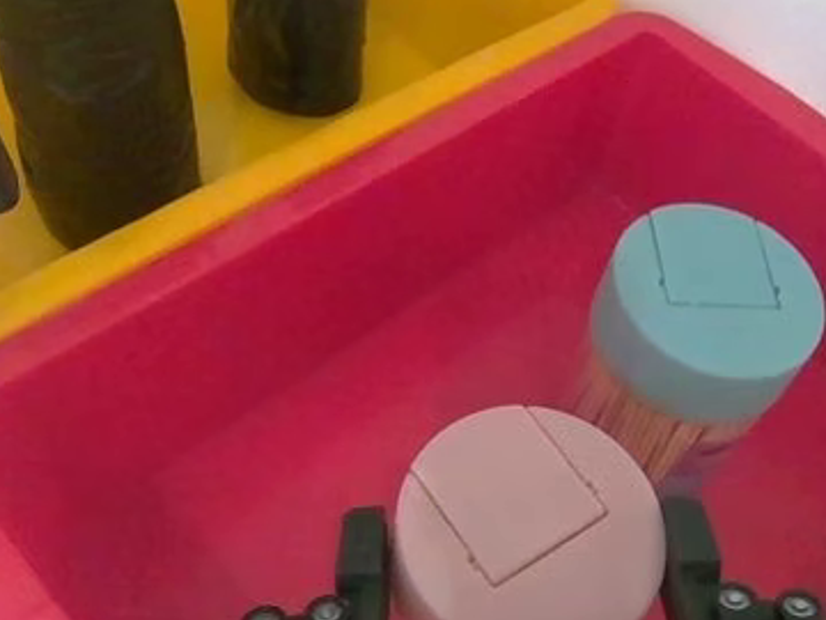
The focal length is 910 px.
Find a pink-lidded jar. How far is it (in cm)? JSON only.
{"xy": [517, 545], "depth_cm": 14.4}
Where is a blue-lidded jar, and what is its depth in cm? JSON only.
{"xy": [700, 331], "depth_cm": 18.9}
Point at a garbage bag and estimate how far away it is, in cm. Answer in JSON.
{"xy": [69, 19], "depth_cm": 20.4}
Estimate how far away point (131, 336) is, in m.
0.19
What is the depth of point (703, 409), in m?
0.20
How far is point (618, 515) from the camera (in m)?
0.15
